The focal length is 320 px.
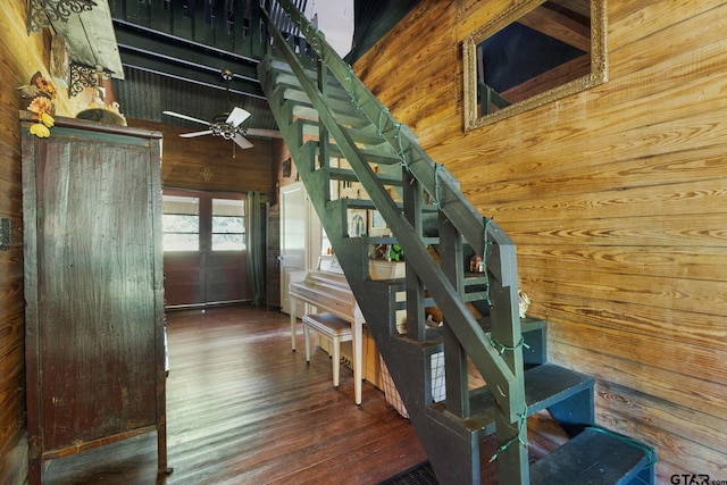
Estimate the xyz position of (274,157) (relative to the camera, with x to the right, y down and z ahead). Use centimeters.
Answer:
(-200, -191, 727)

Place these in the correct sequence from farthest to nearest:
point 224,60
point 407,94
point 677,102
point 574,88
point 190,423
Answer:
point 224,60 > point 407,94 > point 190,423 > point 574,88 > point 677,102

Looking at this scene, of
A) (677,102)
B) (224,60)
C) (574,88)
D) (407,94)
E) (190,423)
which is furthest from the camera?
(224,60)

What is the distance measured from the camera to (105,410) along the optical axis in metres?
1.64

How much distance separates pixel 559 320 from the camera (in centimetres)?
184

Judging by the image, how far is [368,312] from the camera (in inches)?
65.2

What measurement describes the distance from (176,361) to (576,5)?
4.41 metres

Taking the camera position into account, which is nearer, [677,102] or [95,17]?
[677,102]

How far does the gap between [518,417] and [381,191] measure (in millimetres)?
998

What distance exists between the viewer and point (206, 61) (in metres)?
3.62

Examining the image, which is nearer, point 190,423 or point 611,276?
point 611,276

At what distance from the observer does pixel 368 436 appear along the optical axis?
84.0 inches

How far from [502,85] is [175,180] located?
6.19m

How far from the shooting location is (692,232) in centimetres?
135

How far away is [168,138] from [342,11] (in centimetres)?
452

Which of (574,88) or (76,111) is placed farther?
(76,111)

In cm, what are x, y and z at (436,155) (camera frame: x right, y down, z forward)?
(59, -70, 260)

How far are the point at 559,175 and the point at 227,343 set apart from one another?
158 inches

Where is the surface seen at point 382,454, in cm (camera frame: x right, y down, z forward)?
(11, 128, 195)

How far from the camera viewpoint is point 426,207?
2.19 meters

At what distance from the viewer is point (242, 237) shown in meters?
7.08

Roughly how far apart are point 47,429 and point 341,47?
3883 mm

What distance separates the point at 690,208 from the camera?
1354 mm
